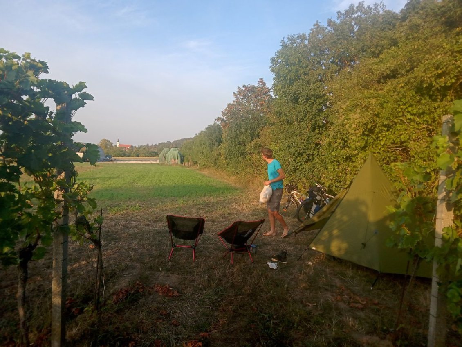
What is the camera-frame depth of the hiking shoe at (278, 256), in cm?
488.7
